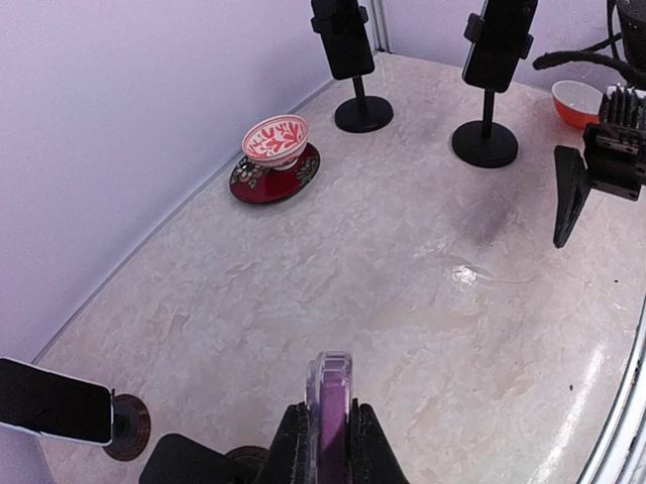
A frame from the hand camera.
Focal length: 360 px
How far away does the spot at (390, 311) sit from the point where this was shot?
16.0 in
I want to know how far the spot at (234, 35) is from the camera.
22.4 in
Of the two, the spot at (539, 328) and the spot at (289, 199), which is closest to the camera?
the spot at (539, 328)
what depth is the spot at (264, 186) at
23.0 in
